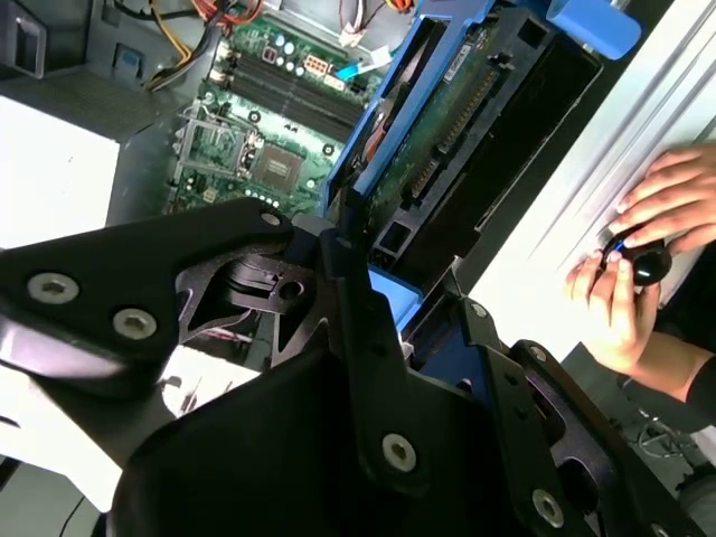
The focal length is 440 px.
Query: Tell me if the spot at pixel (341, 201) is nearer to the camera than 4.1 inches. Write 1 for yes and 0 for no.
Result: 0
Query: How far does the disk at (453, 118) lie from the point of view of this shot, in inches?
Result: The camera is 4.7 inches from the disk at (453, 118).
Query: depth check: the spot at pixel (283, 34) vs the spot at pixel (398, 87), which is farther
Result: The spot at pixel (283, 34) is further.
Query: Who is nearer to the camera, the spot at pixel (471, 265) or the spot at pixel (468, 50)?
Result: Looks like the spot at pixel (468, 50).
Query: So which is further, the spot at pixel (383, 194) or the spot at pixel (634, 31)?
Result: The spot at pixel (383, 194), I'd say.
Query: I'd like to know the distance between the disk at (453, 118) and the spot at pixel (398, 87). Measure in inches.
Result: About 2.4 inches apart.
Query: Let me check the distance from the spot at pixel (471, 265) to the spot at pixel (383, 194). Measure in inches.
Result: About 7.2 inches.
